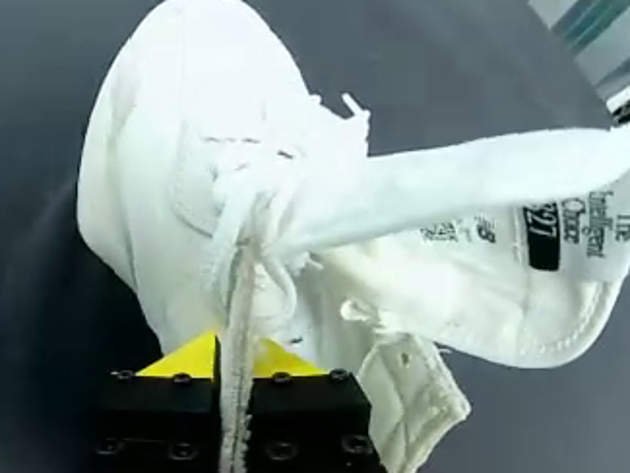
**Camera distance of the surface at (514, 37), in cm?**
The z-distance from the camera to the surface at (514, 37) is 36.7cm.

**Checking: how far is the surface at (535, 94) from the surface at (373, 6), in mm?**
The Euclidean distance from the surface at (535, 94) to the surface at (373, 6) measures 186mm.

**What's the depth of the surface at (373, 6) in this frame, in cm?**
Seen from the camera, the surface at (373, 6) lies at a depth of 31.0cm.

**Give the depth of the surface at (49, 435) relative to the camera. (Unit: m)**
The depth of the surface at (49, 435) is 0.168m.

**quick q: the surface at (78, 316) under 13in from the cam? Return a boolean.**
true

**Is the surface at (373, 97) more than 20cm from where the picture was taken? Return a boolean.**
true

